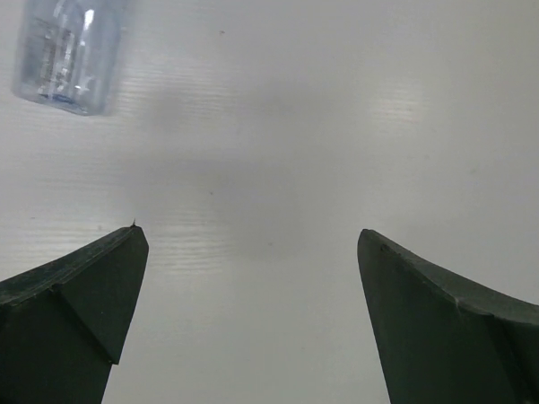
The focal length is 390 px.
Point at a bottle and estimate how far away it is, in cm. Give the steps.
Position in the image: (76, 0)
Endpoints: (22, 29), (119, 46)
Apparent size = sqrt((119 - 22)^2 + (46 - 29)^2) = 98 px
Physical size: about 6.2 cm
Depth = focal length * physical size / apparent size = 390 * 6.2 / 98 = 24.7 cm
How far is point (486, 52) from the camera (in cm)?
34.8
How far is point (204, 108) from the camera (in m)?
0.299
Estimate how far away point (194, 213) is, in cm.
31.5
